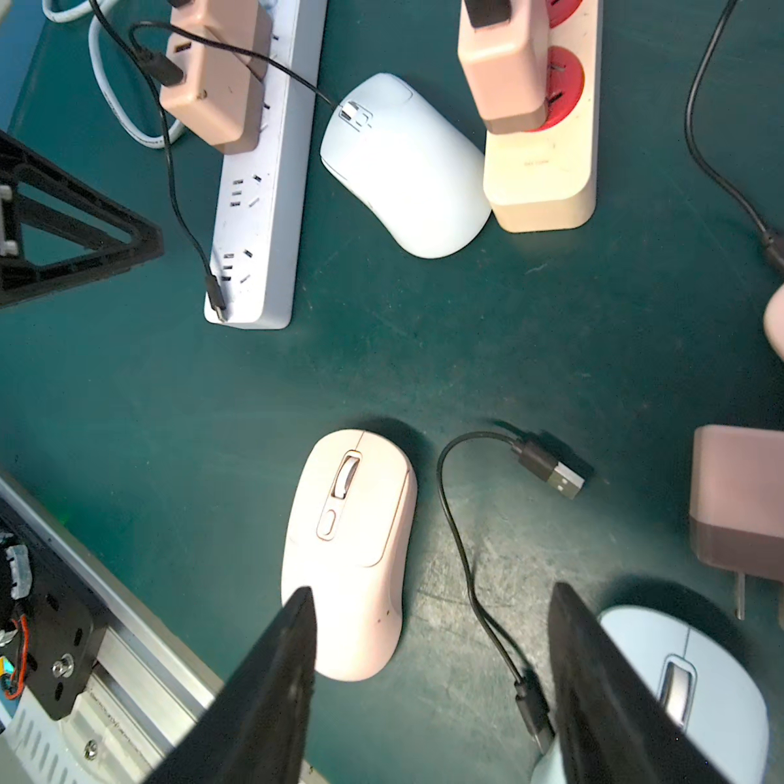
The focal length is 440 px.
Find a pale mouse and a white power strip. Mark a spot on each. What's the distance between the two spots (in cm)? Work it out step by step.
Pale mouse: at (351, 521), depth: about 19.6 cm
White power strip: at (263, 175), depth: about 25.7 cm
Offset in the image plane: about 18.0 cm
Depth offset = 25.7 - 19.6 = 6.1 cm
Distance = sqrt(offset in the image plane^2 + depth offset^2) = sqrt(18.0^2 + 6.1^2) = 19.0 cm
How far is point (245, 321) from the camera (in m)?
0.25
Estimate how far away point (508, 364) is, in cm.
21.3
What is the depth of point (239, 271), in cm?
25.4
